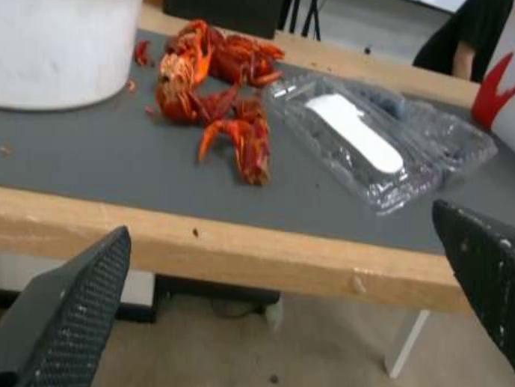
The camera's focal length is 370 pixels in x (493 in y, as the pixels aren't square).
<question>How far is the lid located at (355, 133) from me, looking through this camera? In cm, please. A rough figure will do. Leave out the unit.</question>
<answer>38</answer>
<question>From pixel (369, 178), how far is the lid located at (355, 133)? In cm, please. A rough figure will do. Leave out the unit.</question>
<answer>5</answer>
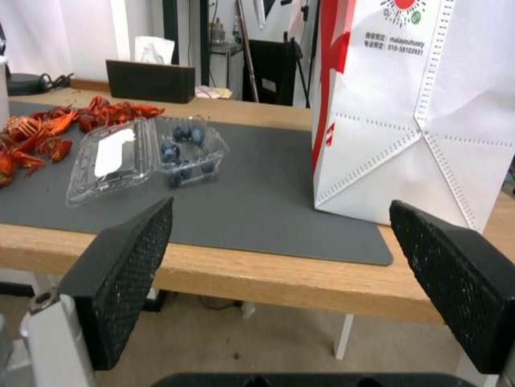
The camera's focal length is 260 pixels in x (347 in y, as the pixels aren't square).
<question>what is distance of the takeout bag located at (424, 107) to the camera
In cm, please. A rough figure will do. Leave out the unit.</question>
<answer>27</answer>
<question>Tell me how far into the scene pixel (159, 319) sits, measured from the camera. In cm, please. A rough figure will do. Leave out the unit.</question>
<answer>118</answer>
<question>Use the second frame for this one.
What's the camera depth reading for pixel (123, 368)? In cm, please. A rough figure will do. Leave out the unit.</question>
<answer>100</answer>
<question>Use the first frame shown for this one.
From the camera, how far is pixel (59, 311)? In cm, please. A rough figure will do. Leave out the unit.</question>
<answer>8</answer>
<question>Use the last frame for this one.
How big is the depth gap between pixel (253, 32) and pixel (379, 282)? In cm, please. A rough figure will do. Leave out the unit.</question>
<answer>245</answer>
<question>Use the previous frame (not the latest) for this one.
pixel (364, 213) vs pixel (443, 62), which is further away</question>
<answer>pixel (443, 62)</answer>
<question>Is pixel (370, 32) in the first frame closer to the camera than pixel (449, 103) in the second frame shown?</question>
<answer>nope</answer>
